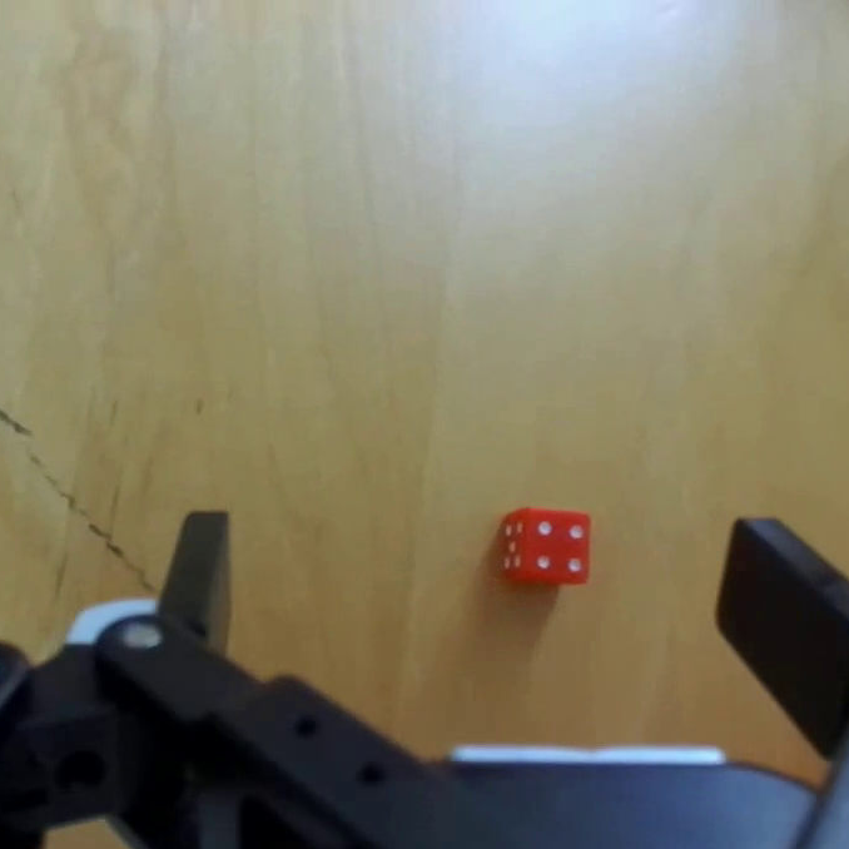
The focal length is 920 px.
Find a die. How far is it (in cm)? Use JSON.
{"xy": [546, 545], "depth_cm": 20.1}
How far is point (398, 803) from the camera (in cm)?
8.0
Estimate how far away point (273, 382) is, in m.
0.215
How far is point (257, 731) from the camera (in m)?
0.090
